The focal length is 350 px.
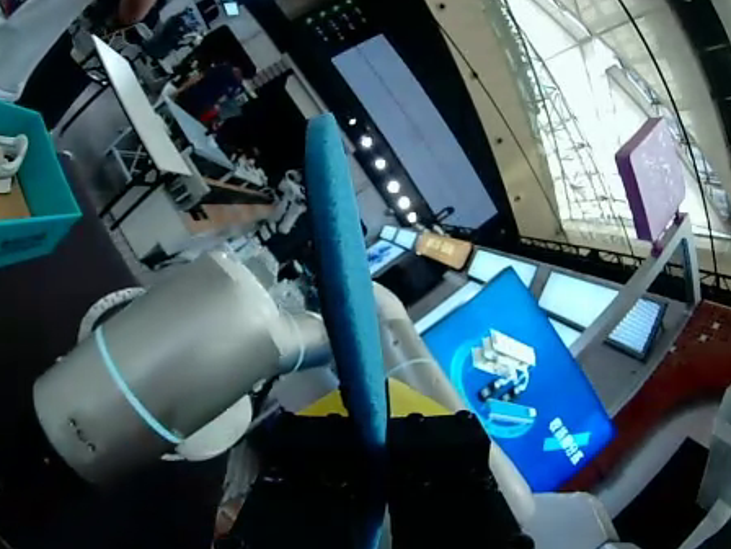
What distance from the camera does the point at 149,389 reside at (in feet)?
0.534

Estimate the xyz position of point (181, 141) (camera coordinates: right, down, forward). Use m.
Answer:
(-1.551, -1.075, 2.438)

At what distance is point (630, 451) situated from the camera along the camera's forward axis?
1.467 m

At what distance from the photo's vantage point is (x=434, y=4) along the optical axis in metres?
4.166

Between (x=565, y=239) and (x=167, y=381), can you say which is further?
(x=565, y=239)

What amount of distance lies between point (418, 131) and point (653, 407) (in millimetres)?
5748

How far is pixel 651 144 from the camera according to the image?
140.3 cm

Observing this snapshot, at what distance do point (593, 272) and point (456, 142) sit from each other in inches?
138.82

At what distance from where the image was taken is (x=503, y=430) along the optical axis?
1.284 metres

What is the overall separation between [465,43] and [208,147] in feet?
14.194

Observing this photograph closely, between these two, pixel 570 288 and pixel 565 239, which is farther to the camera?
pixel 565 239

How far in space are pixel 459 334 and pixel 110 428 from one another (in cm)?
130.7

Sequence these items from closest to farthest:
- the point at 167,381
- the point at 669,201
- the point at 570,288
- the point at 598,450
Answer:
the point at 167,381, the point at 598,450, the point at 669,201, the point at 570,288

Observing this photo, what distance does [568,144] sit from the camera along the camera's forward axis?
4647 millimetres

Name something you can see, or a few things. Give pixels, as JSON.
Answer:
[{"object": "insole", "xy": [346, 272]}]

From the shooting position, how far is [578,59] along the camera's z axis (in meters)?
3.760

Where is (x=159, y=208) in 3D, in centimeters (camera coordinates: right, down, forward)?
(-149.1, -44.4, 213.3)

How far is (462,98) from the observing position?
17.436 feet
